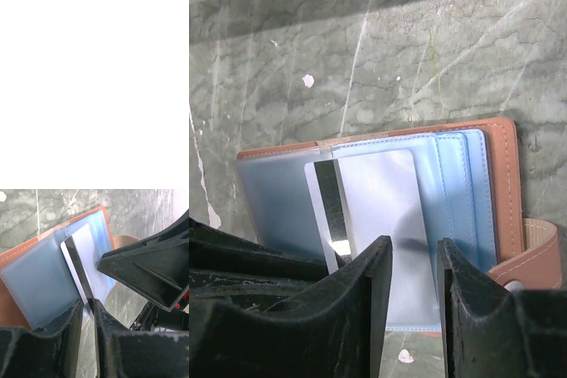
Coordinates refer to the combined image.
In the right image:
Tell the distance of the fingers tips to the open holder near x=503, y=171.
a. 10.2 centimetres
b. 4.7 centimetres
c. 47.6 centimetres
d. 22.1 centimetres
Answer: b.
